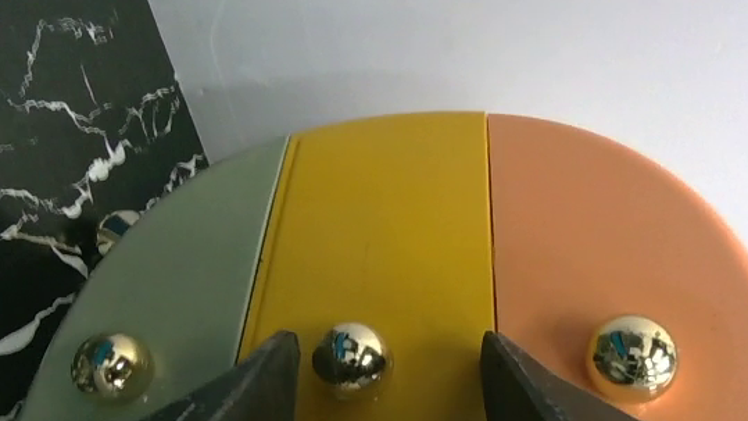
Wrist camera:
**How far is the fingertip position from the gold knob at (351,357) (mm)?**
13 millimetres.

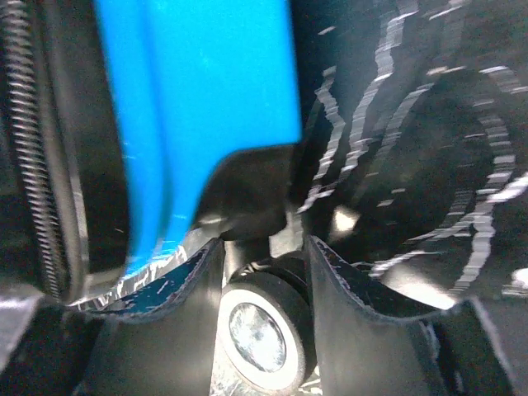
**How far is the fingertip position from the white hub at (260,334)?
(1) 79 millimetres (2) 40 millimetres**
2

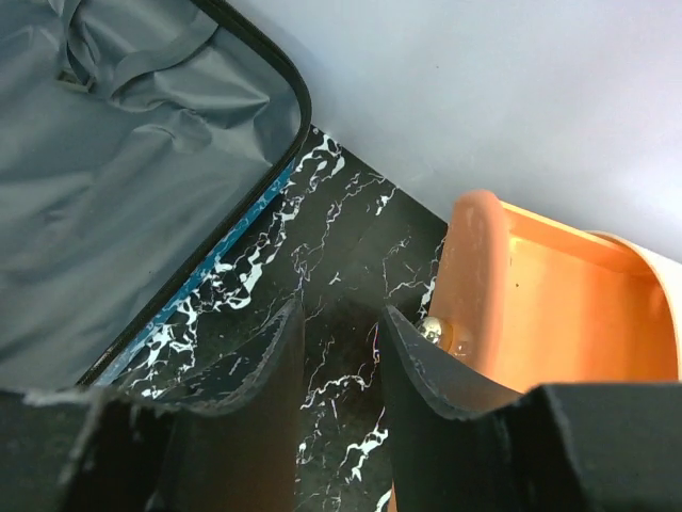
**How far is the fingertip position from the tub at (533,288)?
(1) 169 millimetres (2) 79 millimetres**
1

